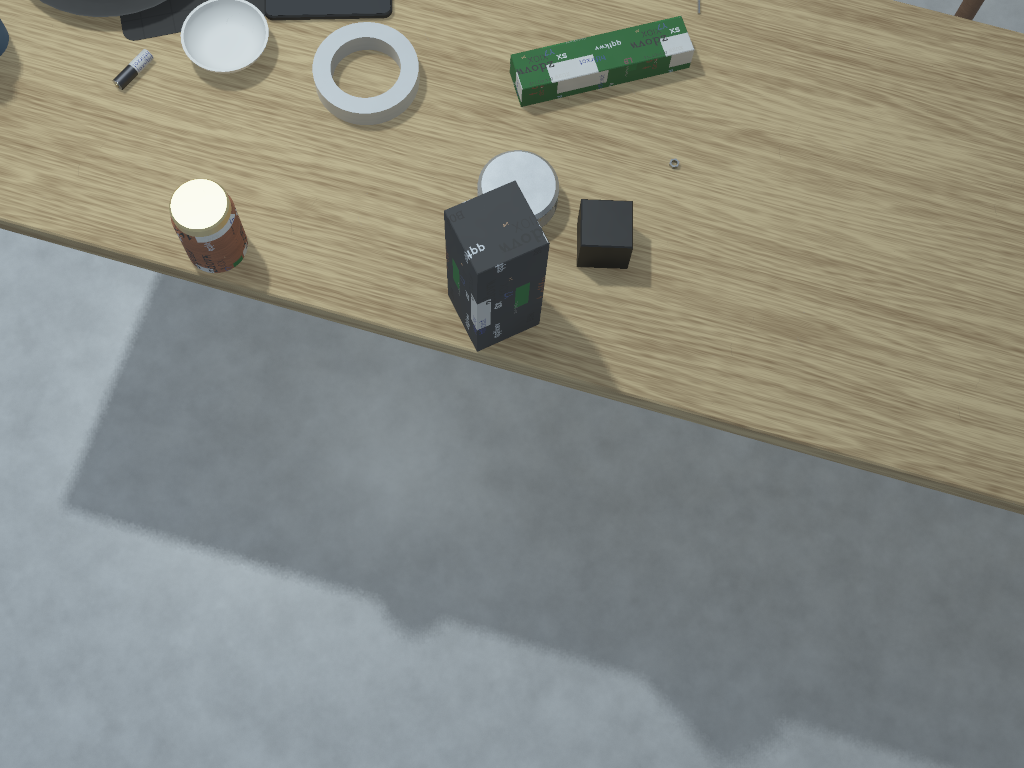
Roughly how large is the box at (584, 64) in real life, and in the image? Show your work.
Actual span ≈ 20.0 cm
Edges: (513, 81), (690, 40)
Span in the image = √((690 − 513)² + (81 − 40)²) = 182 px
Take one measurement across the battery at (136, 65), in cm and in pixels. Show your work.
Actual span ≈ 5.2 cm
Edges: (116, 86), (149, 53)
Span in the image = √((149 − 116)² + (86 − 53)²) = 47 px
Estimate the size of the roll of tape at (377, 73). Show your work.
Actual span ≈ 11.3 cm
Edges: (313, 73), (418, 73)
Span in the image = 418 − 313 = 105 px
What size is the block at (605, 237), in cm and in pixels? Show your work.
Actual span ≈ 6.9 cm
Edges: (605, 200), (605, 267)
Span in the image = 267 − 200 = 67 px
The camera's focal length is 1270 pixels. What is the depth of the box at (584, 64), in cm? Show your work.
Depth = focal length × actual span ÷ span in the image = 1270 × 20.0 ÷ 182 = 139.6 cm
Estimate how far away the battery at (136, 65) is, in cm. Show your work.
Depth = focal length × actual span ÷ span in the image = 1270 × 5.2 ÷ 47 = 140.5 cm
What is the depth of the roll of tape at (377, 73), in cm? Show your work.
Depth = focal length × actual span ÷ span in the image = 1270 × 11.3 ÷ 105 = 136.7 cm
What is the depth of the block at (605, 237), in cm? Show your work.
Depth = focal length × actual span ÷ span in the image = 1270 × 6.9 ÷ 67 = 130.8 cm
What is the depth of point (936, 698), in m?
1.79
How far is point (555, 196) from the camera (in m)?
1.31
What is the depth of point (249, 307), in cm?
195.5
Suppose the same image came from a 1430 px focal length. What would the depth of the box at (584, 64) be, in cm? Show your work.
Depth = focal length × actual span ÷ span in the image = 1430 × 20.0 ÷ 182 = 157.1 cm
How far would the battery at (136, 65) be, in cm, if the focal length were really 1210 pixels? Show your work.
Depth = focal length × actual span ÷ span in the image = 1210 × 5.2 ÷ 47 = 133.9 cm
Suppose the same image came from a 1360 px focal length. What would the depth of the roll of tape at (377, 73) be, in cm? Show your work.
Depth = focal length × actual span ÷ span in the image = 1360 × 11.3 ÷ 105 = 146.4 cm
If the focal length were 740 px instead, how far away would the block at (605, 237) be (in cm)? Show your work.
Depth = focal length × actual span ÷ span in the image = 740 × 6.9 ÷ 67 = 76.2 cm
